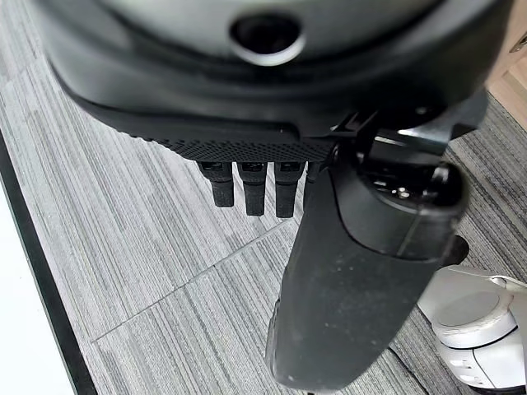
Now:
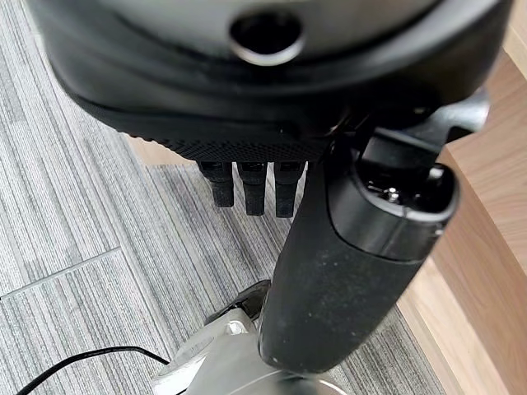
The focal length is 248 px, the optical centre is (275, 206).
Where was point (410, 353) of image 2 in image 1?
out of view
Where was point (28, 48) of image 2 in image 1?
hidden
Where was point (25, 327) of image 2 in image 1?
[236, 286]
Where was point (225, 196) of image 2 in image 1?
on the gripper
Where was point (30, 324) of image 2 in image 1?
[239, 284]
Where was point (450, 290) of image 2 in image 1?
out of view
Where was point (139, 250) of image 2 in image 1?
hidden
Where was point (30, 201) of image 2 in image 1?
hidden
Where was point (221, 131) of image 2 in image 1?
on the gripper
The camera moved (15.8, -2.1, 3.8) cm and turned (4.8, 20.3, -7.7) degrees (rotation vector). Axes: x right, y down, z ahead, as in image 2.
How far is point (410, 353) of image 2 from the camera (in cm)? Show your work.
In image 1: out of view, so can't triangulate
Depth ≈ 57.4 cm
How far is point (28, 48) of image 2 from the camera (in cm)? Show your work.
In image 1: hidden, so can't triangulate
Depth ≈ 57.2 cm
